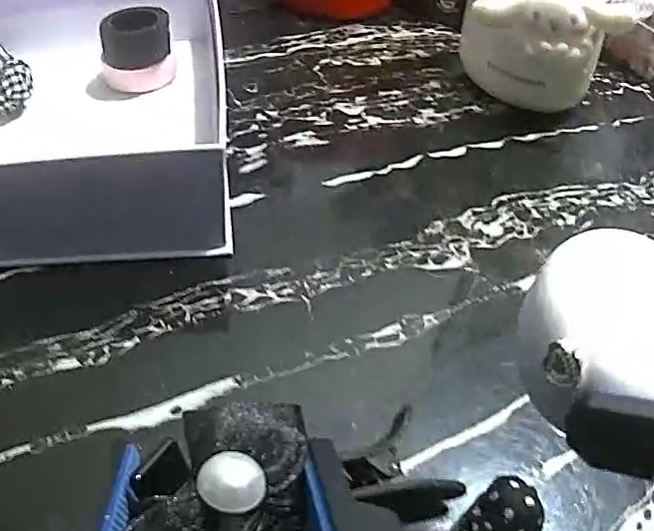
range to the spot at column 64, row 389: 218 mm
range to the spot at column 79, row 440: 204 mm
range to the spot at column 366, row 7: 469 mm
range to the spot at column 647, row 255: 131 mm
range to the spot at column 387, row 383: 238 mm
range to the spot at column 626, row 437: 106 mm
